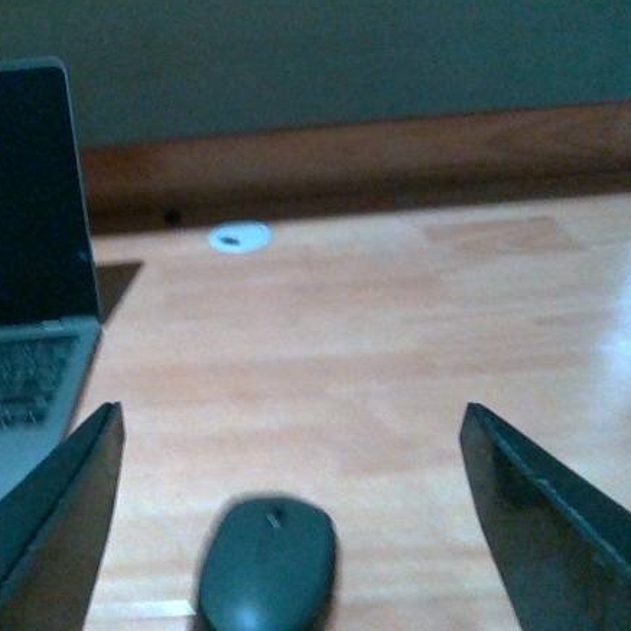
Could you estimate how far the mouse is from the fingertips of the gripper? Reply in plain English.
The mouse sits 18.4 centimetres from the gripper's fingertips.
